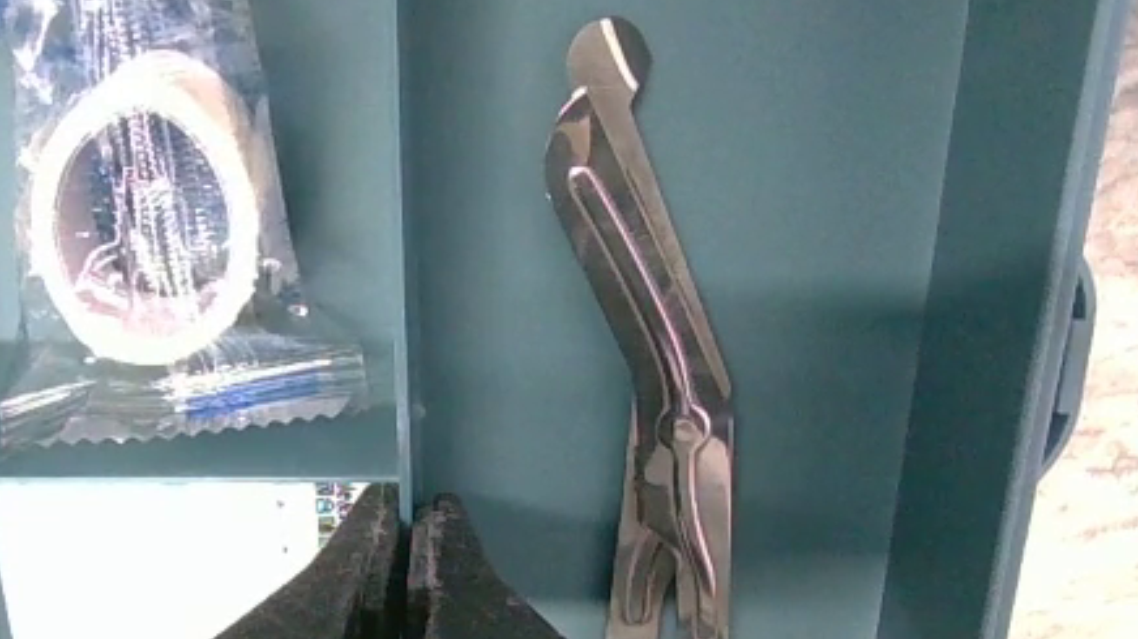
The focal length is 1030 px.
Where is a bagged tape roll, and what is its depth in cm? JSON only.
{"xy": [150, 316], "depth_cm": 12.6}
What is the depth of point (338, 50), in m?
0.133
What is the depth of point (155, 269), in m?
0.124
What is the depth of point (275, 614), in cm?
9.7
